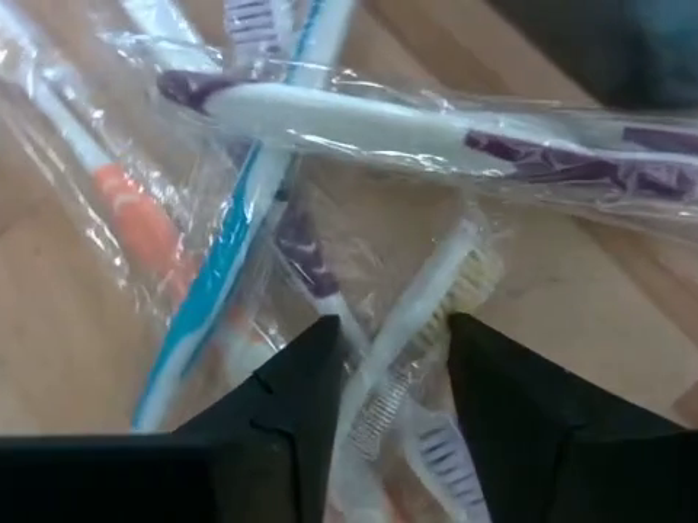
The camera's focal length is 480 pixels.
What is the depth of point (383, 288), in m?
0.110
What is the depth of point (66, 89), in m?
0.120
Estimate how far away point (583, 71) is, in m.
0.111
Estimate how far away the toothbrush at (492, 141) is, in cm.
9.8
